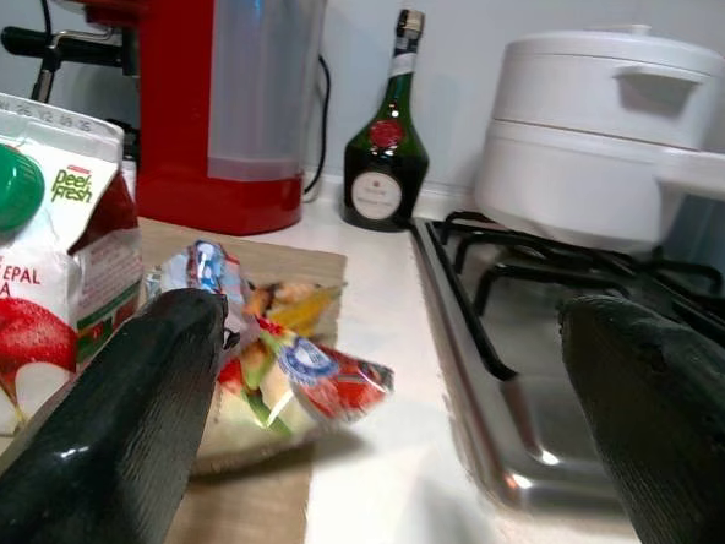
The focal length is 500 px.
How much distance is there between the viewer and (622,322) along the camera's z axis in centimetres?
8.2

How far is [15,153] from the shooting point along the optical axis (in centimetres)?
16.0

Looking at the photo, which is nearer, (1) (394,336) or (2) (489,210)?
(1) (394,336)

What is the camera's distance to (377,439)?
0.703 feet

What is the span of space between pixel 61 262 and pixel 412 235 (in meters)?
0.437

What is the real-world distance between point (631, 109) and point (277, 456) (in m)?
0.379

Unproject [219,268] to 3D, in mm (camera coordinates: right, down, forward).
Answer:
(-63, -1, 216)

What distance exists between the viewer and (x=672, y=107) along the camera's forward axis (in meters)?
0.391

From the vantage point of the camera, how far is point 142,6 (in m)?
0.407

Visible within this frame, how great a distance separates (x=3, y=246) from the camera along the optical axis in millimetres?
163

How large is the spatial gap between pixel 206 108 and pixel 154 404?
1.357 ft

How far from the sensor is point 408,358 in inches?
11.39

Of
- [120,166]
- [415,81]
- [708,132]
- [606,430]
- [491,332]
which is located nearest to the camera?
[606,430]

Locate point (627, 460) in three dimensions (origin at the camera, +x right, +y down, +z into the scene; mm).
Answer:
(42, 30, 79)

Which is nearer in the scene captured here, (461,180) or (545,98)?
(545,98)

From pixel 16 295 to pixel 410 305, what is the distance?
25.7cm

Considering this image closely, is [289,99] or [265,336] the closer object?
[265,336]

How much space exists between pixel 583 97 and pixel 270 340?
0.352m

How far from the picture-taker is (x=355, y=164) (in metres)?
0.553

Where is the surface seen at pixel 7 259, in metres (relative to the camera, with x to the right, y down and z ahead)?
(-0.120, -0.004, 0.163)

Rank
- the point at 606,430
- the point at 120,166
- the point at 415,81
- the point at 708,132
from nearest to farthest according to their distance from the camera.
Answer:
the point at 606,430 → the point at 120,166 → the point at 708,132 → the point at 415,81

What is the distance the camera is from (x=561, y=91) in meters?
0.411

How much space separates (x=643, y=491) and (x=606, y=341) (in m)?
0.023
